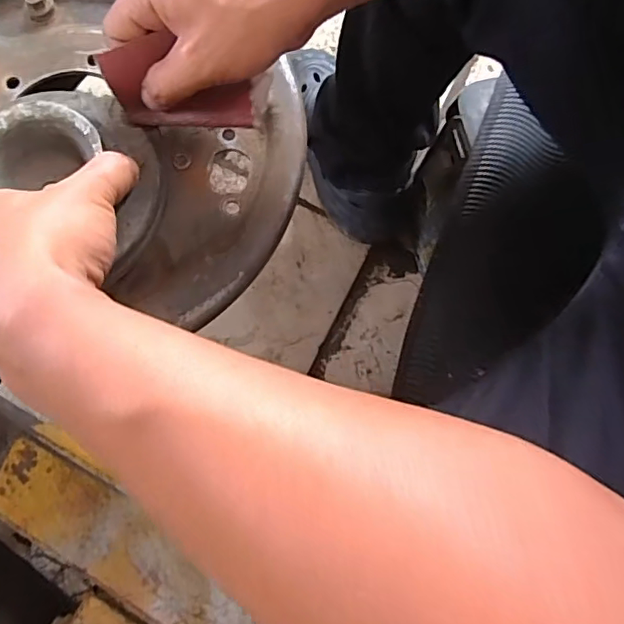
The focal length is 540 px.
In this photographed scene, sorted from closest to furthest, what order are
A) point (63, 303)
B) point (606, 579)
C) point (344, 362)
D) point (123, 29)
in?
point (606, 579) < point (63, 303) < point (123, 29) < point (344, 362)

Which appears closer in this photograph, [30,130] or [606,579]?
[606,579]

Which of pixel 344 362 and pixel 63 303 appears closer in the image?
pixel 63 303

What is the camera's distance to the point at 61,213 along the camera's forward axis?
206 millimetres

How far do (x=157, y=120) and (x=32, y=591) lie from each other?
1.655 feet

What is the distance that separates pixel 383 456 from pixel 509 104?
44.6cm

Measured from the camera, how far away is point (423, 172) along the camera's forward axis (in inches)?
23.99

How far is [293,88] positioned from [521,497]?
0.895 ft

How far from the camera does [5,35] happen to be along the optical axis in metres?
0.323

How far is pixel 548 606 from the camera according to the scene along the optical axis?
5.27 inches

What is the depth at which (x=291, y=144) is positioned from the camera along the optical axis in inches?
12.82

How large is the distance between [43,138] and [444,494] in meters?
0.265

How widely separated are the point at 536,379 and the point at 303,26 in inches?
7.97

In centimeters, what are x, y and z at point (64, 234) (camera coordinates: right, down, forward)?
(-9.8, -3.1, 19.7)

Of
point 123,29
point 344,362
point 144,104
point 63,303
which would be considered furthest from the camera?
point 344,362

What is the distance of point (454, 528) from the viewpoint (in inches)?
5.66

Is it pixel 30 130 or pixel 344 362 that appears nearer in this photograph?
pixel 30 130

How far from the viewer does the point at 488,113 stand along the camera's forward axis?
0.507 m

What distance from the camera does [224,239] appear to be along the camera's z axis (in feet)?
1.047

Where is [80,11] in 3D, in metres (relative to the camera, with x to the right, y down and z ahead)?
(-0.165, -0.216, 0.335)

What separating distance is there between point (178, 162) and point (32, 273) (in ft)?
0.558

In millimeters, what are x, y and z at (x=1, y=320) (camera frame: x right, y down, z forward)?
(-107, 3, 173)

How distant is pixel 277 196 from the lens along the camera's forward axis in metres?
0.323
